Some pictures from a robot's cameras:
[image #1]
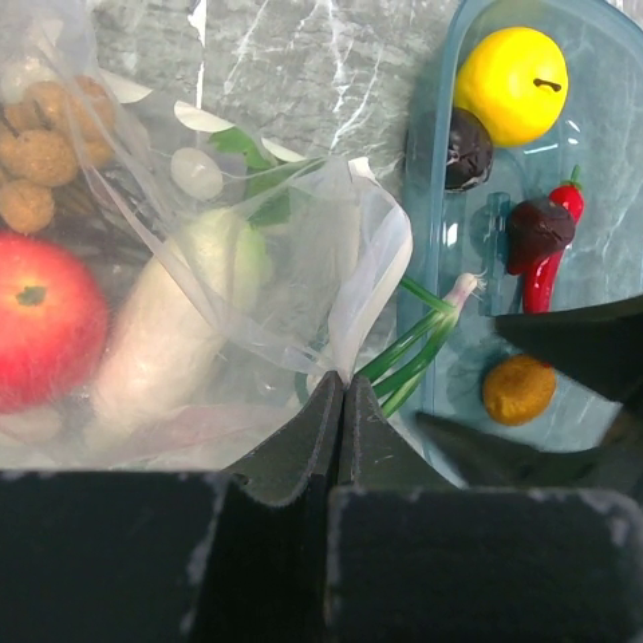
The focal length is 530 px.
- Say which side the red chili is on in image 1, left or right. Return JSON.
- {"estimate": "right"}
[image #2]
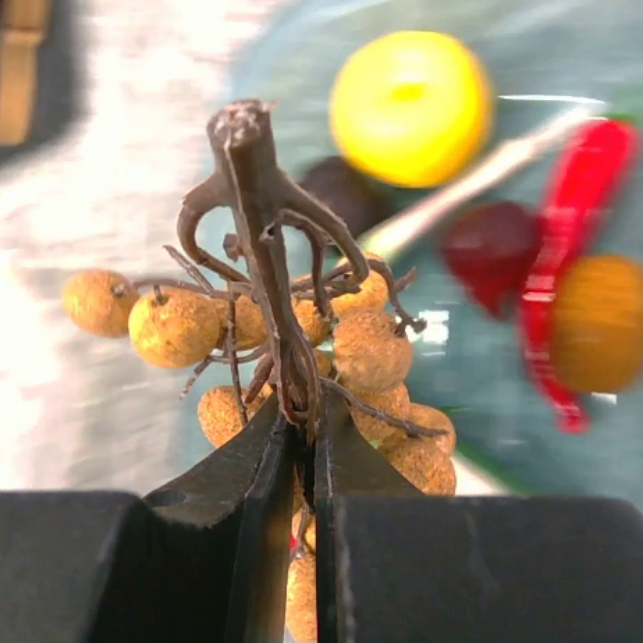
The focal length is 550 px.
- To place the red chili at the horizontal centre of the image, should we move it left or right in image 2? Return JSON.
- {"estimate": "left"}
